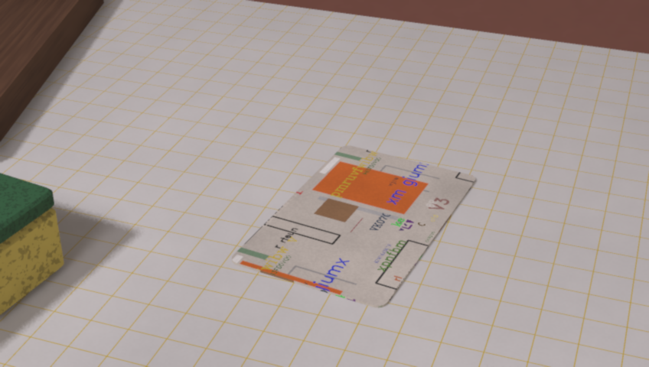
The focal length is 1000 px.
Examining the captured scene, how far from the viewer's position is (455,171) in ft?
1.20

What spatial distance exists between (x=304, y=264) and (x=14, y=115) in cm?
15.3

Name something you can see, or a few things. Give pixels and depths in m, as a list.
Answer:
- card (357, 225): 0.335 m

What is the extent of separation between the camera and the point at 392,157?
37.4 cm

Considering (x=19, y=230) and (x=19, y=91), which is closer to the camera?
(x=19, y=230)

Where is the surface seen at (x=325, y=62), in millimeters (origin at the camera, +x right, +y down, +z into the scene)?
(1, -55, 451)

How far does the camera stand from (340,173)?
0.36m

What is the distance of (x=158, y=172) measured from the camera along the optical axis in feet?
1.20

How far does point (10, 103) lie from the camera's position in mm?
394

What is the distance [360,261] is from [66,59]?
0.669 feet

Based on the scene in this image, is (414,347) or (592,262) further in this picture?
(592,262)

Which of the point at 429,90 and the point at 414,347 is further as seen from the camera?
the point at 429,90

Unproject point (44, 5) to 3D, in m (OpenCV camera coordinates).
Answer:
(-0.141, -0.089, 0.501)

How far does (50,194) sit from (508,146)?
176mm

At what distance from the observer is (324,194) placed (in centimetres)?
35.2

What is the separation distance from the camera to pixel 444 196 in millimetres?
351

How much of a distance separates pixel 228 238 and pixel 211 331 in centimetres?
4.7

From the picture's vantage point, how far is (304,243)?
326mm
